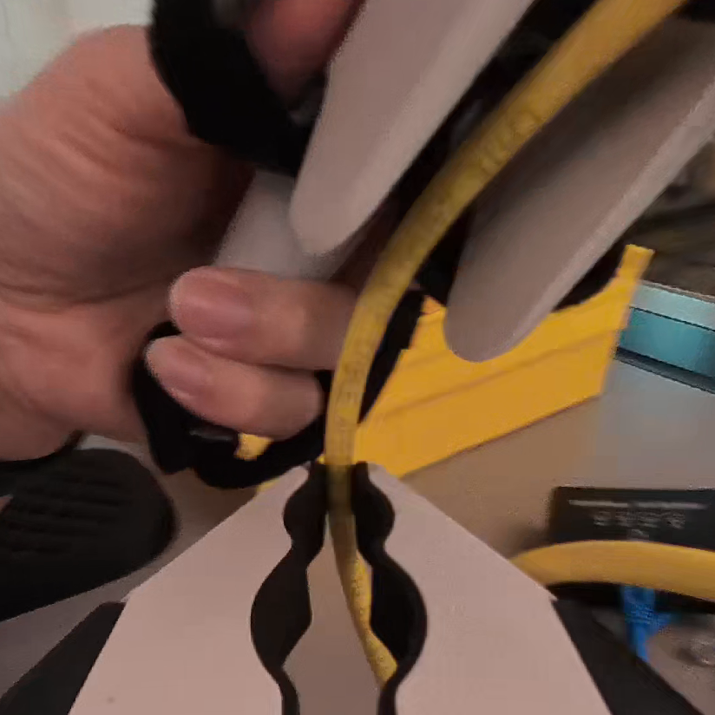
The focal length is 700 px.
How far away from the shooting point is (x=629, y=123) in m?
0.096

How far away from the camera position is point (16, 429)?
17.7 centimetres

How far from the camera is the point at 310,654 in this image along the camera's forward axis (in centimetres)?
28.8

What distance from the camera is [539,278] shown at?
10.0 centimetres

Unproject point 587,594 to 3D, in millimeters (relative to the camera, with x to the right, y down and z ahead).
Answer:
(108, 113, 310)

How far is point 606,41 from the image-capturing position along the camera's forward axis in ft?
0.262

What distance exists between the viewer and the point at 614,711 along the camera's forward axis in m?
0.072

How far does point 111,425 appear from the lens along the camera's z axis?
0.166 metres

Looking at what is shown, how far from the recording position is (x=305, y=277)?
142mm

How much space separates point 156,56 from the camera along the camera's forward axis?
112 millimetres
